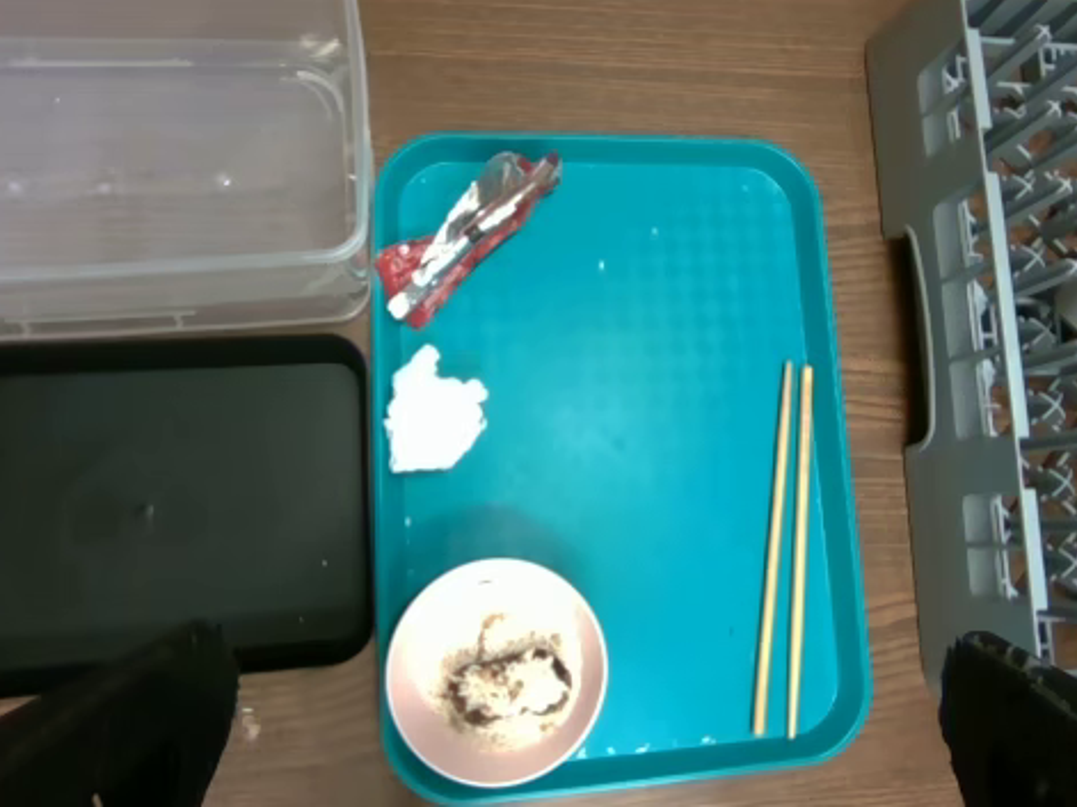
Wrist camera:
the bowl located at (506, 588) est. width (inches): 4.7
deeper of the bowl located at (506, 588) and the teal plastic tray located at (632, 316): teal plastic tray
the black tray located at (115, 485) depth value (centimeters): 43.1
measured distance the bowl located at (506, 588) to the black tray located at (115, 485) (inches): 9.3
